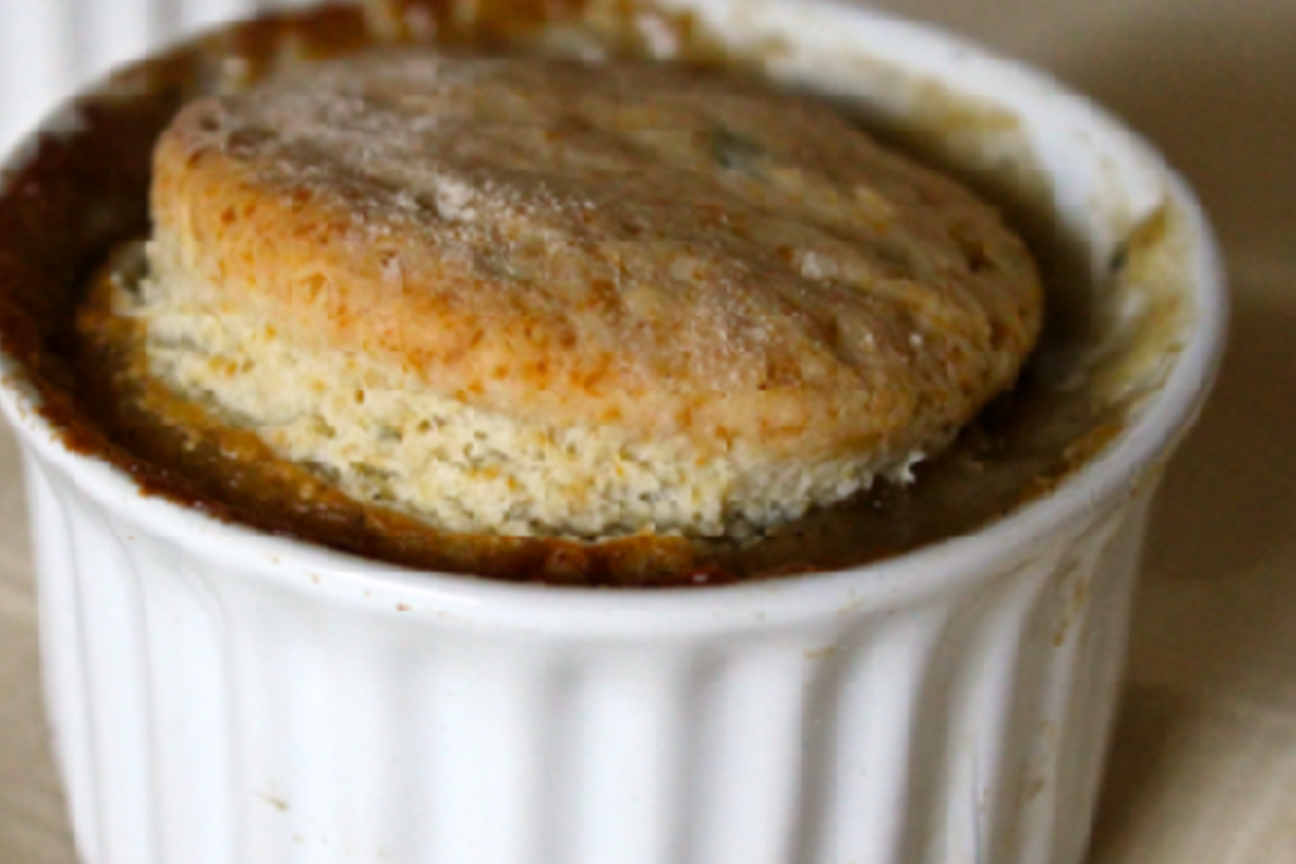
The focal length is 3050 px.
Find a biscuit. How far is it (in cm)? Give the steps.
Position in the image: (576, 293)
Opposite edges: (156, 248), (1032, 338)
Apparent size = sqrt((1032 - 156)^2 + (338 - 248)^2) = 881 px
Physical size ≈ 6.6 cm
Distance = focal length * physical size / apparent size = 3050 * 6.6 / 881 = 22.8 cm
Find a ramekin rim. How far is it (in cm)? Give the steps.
Position in the image: (686, 603)
Opposite edges: (43, 460), (1223, 344)
Apparent size = sqrt((1223 - 43)^2 + (460 - 344)^2) = 1186 px
Physical size ≈ 8.3 cm
Distance = focal length * physical size / apparent size = 3050 * 8.3 / 1186 = 21.3 cm
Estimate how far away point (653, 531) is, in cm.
22.0
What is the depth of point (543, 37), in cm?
29.3
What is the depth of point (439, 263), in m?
0.223
